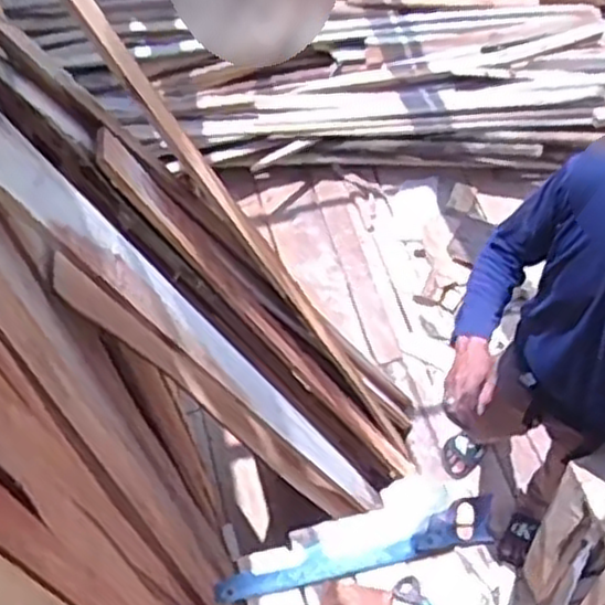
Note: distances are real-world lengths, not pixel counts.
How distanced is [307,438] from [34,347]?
0.853 meters

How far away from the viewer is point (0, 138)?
0.923 metres

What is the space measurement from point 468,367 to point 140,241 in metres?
0.558

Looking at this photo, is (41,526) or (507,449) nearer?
(41,526)

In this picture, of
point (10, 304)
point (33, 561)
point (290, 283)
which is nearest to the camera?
point (33, 561)

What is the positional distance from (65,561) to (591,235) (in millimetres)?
909

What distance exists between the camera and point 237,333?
1605mm

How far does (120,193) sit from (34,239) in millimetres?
250

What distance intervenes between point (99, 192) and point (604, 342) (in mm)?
804

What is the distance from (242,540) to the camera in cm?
232.3

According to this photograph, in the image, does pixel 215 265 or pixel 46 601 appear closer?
pixel 46 601

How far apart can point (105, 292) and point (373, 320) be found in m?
1.662

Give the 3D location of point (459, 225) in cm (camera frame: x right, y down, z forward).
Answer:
(54.0, -26.1, 285.2)

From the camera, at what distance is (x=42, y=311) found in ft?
3.464

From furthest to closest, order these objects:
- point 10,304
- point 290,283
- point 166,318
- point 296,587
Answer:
point 290,283 > point 296,587 > point 166,318 > point 10,304

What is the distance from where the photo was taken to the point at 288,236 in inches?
113.94

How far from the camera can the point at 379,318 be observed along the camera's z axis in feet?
8.848

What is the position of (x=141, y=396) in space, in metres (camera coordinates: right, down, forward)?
(-0.296, 0.177, 1.578)

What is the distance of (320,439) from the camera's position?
5.875 feet

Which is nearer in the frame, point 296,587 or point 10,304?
point 10,304

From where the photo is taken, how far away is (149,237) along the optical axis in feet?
4.485

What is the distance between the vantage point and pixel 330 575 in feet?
4.697

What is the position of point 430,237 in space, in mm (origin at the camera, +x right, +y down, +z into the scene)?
(435, -217, 2833)
